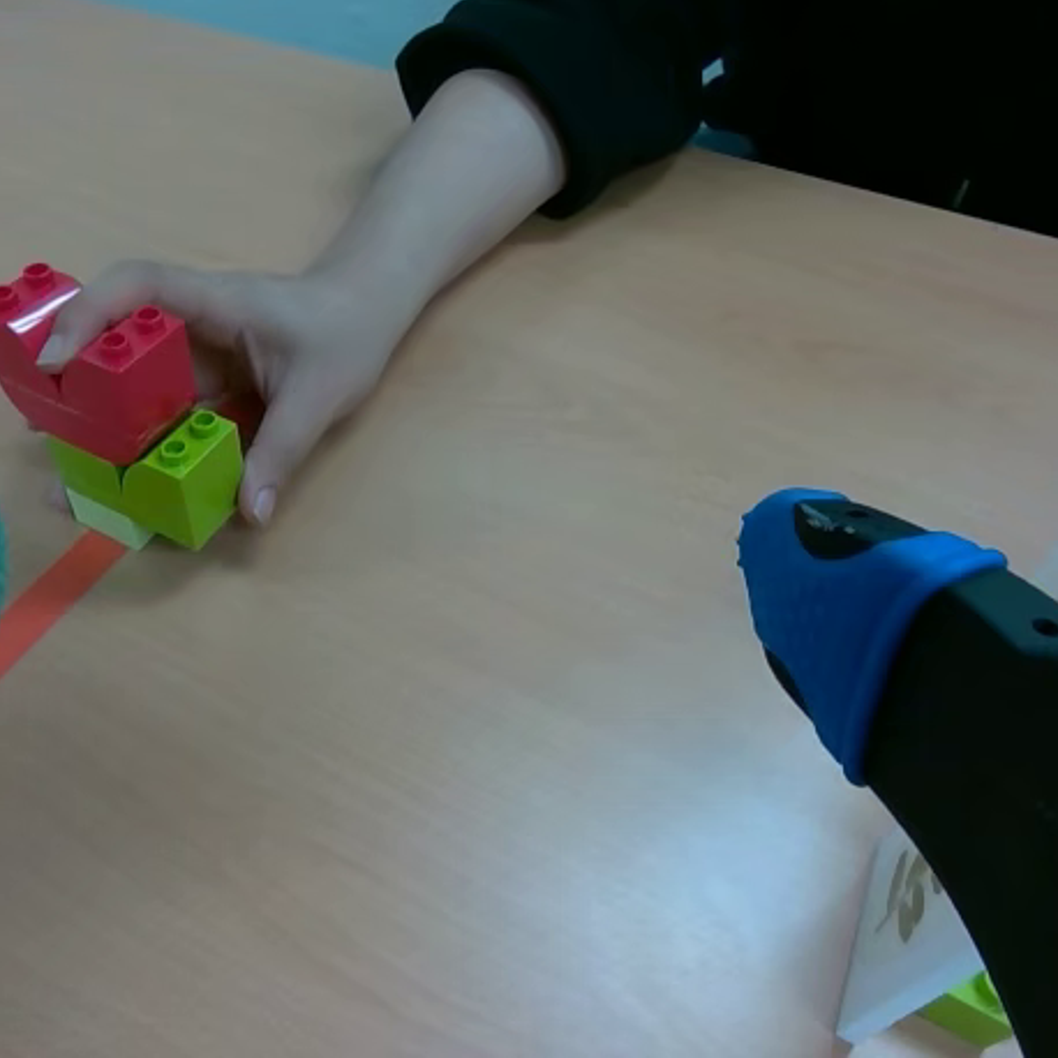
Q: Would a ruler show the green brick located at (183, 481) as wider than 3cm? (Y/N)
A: Y
